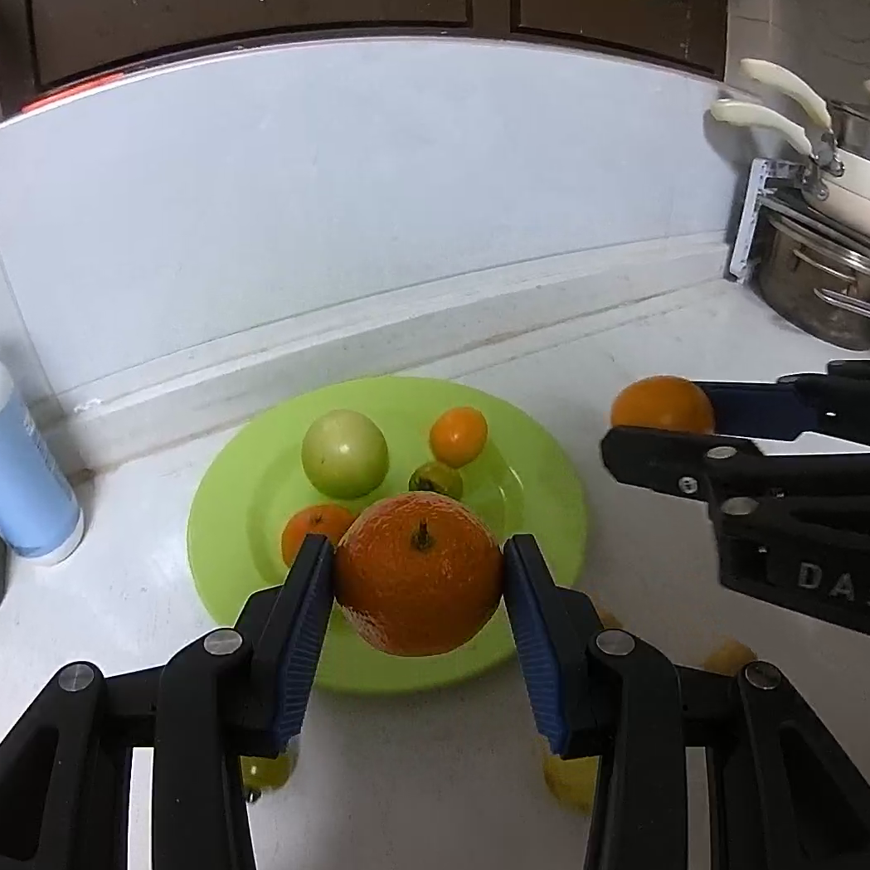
What would you say the width of the green tomato at pixel <342, 454> is?
Answer: I'd say 49 millimeters.
Which is the far one, the yellow-green fruit at pixel <435, 477> or the tangerine at pixel <416, 563>?
Answer: Looks like the yellow-green fruit.
Find the depth of the plate.
Answer: 292 millimeters, roughly.
Say the depth of the green tomato at pixel <342, 454>.
Answer: The green tomato at pixel <342, 454> sits about 278 millimeters away.
